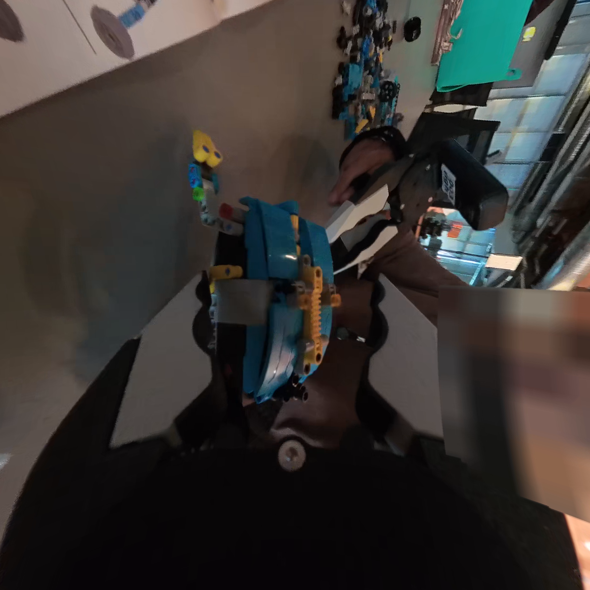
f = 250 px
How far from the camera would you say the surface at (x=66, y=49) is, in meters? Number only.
0.100

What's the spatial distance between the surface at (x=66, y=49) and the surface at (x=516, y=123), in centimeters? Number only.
746.7

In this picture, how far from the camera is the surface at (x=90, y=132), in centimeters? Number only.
11.7

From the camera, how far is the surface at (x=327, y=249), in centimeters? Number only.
16.9

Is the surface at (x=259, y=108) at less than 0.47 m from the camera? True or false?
true

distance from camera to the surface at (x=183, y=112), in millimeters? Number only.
154

